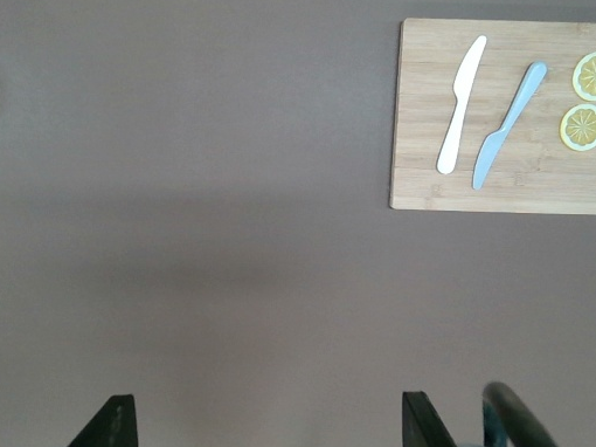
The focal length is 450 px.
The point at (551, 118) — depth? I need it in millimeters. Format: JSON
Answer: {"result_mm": 579}
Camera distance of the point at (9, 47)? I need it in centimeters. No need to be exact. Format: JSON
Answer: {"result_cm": 58}
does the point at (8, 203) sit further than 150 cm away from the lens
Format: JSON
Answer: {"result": false}
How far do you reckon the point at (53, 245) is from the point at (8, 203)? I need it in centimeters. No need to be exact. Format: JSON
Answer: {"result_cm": 8}
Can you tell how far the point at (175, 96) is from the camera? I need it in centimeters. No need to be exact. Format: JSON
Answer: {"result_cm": 59}
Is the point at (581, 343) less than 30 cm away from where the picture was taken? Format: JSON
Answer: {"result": false}
